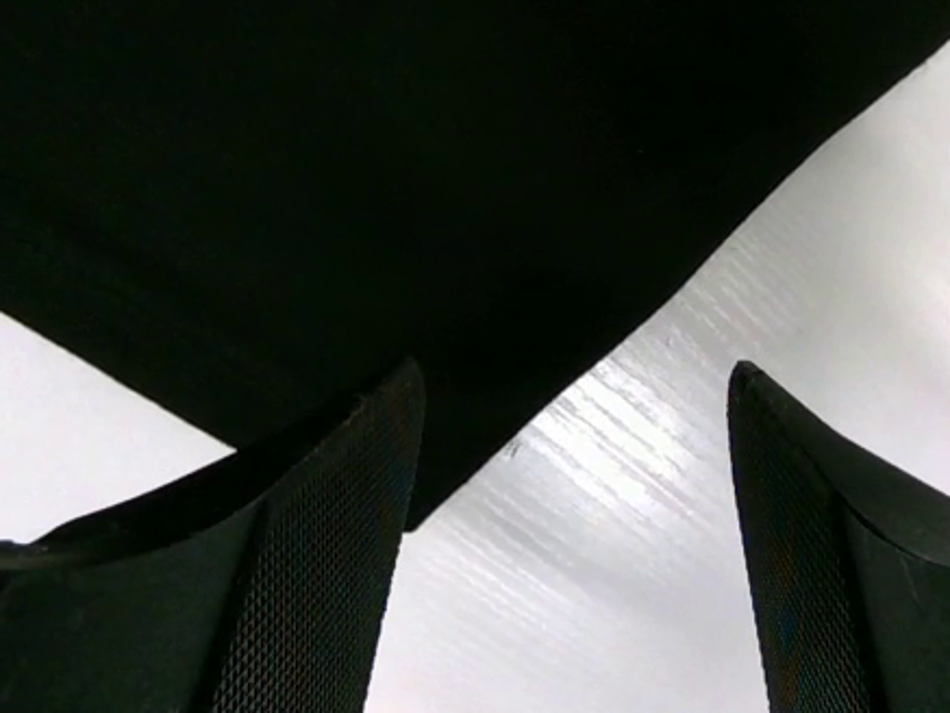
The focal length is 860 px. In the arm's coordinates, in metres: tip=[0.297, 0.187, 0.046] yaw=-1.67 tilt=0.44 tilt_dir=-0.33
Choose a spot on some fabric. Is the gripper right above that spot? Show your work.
Fabric: at (314, 68)
Where the gripper would land: (562, 285)
Gap right in the image ≈ -0.044 m
Gap up in the image ≈ 0.047 m
Image right, in the arm's axes = (cos(yaw), sin(yaw)) = (cos(-1.67), sin(-1.67)) = (-0.099, -0.995)
Image up, in the arm's axes = (-sin(yaw), cos(yaw)) = (0.995, -0.099)
Move = gap right · image right + gap up · image up = -0.044 · (-0.099, -0.995) + 0.047 · (0.995, -0.099) = (0.051, 0.039) m
New position = tip + move = (0.297, 0.187) + (0.051, 0.039) = (0.348, 0.226) m
Distance to move = √(0.051² + 0.039²) = 0.064 m
Lined up (within 0.02 m)? 0.064 ≥ 0.02, so no
